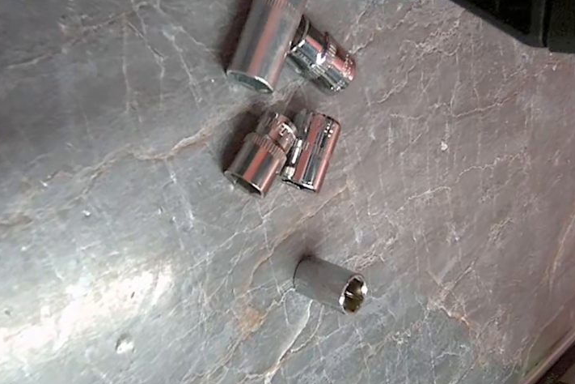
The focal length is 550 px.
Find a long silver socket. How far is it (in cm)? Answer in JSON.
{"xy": [273, 18], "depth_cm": 17.4}
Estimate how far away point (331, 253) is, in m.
0.234
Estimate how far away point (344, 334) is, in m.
0.248
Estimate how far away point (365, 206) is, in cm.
24.3
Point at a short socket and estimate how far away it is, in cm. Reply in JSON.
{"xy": [263, 156], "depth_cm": 18.0}
